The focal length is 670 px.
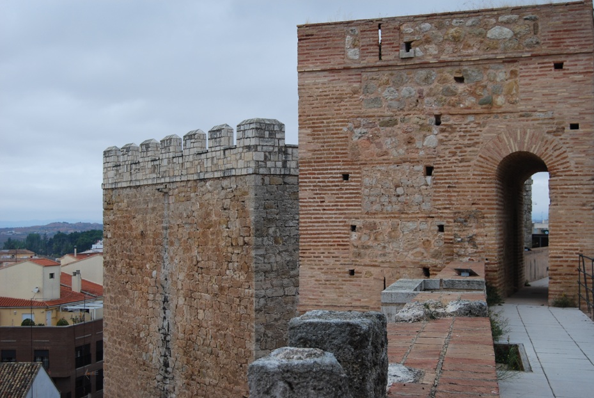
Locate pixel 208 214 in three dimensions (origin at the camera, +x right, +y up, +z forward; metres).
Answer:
(-1.55, -0.26, 11.73)

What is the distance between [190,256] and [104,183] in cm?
408

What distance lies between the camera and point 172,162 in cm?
1277

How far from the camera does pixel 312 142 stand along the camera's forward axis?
10664 millimetres

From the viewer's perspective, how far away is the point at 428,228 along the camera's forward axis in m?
10.2

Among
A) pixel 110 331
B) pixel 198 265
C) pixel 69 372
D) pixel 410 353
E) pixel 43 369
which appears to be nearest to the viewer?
pixel 410 353

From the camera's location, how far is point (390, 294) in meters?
7.12

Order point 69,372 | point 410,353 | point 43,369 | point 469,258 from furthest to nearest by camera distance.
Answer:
1. point 69,372
2. point 43,369
3. point 469,258
4. point 410,353

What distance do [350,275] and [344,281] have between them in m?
0.13

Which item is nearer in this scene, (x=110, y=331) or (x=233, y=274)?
(x=233, y=274)

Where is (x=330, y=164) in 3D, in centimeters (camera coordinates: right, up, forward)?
(53, 55, 1058)

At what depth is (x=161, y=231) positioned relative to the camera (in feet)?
42.5

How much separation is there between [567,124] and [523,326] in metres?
3.18

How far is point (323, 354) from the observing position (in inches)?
102

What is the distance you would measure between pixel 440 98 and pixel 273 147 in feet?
9.08

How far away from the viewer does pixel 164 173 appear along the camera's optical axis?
1295cm

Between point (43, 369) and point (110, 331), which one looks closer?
point (110, 331)

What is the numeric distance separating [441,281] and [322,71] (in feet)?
14.3

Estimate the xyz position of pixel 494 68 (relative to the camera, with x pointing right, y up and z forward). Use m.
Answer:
(2.90, 1.91, 9.89)

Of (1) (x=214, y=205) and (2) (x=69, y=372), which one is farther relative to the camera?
(2) (x=69, y=372)

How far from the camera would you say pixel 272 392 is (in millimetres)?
2434

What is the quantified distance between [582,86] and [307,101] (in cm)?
404

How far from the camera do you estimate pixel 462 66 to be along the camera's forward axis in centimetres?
1004
